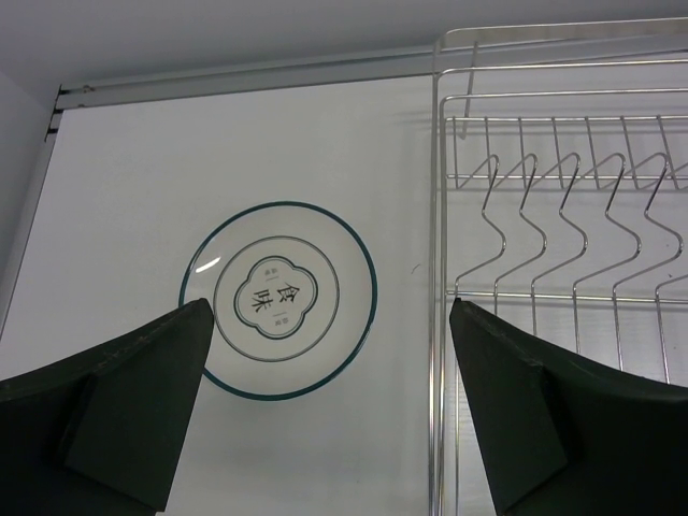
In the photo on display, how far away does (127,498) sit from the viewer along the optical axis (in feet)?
0.305

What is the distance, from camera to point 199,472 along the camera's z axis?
347 millimetres

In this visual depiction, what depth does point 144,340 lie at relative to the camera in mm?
105

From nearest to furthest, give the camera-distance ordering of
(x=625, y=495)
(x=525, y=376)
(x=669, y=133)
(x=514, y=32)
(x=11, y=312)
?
(x=625, y=495) → (x=525, y=376) → (x=514, y=32) → (x=669, y=133) → (x=11, y=312)

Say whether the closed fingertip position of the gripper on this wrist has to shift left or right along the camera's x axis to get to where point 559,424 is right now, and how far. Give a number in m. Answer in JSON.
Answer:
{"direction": "right", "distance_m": 0.044}

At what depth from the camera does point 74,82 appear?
0.545 metres

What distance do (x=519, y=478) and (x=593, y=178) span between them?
37.4cm

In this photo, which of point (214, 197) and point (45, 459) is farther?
point (214, 197)

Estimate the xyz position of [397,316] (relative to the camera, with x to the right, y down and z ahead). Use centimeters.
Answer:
(4.3, 5.1, 36.9)

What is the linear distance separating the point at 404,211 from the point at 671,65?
0.311 meters

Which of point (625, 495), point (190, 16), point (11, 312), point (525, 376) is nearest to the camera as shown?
point (625, 495)

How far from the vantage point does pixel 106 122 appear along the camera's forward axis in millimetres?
499

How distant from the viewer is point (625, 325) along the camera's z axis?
34.1 cm

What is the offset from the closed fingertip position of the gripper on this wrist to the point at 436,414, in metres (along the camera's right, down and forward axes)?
(0.078, 0.107, 0.189)

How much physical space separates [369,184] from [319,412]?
0.714 ft

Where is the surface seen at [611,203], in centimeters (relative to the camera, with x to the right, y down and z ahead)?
(23.9, -5.0, 37.9)

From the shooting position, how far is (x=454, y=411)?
336 mm

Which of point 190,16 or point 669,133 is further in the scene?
point 190,16

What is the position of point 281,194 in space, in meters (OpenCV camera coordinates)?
(-0.068, -0.065, 0.429)

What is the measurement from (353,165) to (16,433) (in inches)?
15.37

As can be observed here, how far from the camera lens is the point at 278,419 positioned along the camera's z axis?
35.2 centimetres

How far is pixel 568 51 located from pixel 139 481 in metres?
0.524

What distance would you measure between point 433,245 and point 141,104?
15.22 inches

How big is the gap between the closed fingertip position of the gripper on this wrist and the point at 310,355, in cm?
22.9

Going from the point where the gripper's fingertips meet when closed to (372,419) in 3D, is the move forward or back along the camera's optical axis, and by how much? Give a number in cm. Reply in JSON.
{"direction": "forward", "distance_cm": 19.3}

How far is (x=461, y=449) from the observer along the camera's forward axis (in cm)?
32.5

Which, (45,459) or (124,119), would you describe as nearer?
(45,459)
